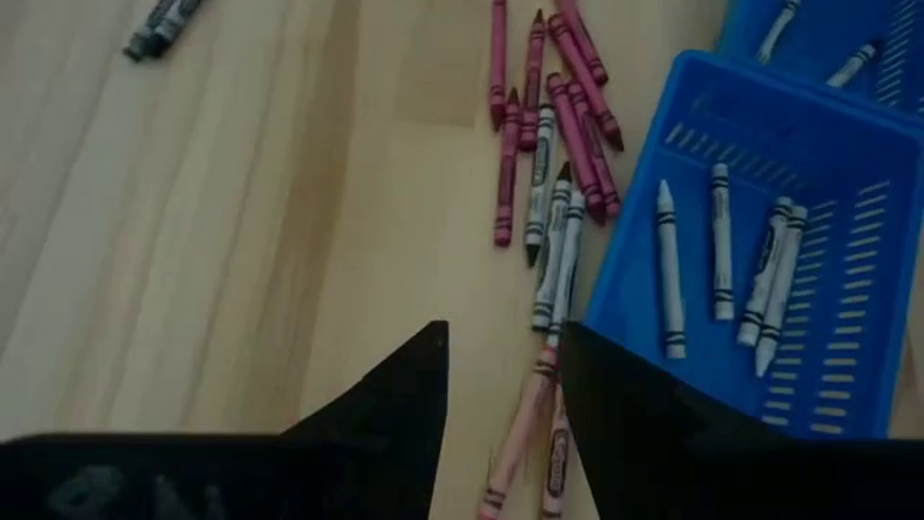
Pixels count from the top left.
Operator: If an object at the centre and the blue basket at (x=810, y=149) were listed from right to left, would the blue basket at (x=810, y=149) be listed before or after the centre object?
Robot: before
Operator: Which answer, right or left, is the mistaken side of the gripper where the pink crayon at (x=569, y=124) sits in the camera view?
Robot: left
